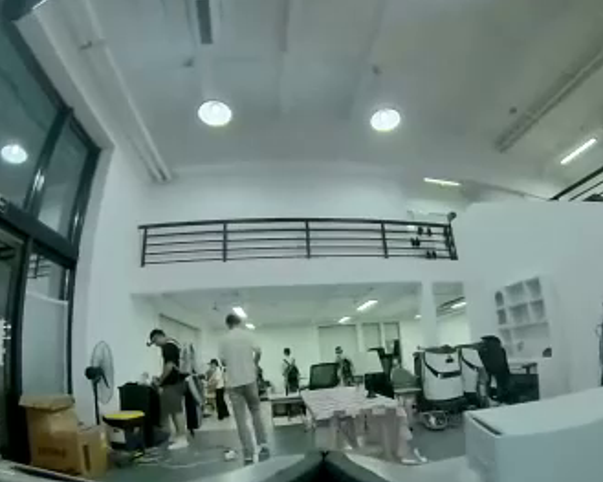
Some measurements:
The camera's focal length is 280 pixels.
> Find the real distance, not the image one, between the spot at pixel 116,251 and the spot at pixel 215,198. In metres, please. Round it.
Estimated: 2.1 m.
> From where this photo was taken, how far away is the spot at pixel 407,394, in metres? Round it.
About 3.6 m from the camera.
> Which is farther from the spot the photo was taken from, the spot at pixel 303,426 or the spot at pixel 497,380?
My answer is the spot at pixel 303,426.
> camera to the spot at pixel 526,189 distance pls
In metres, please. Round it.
The spot at pixel 526,189 sits about 6.5 m away.
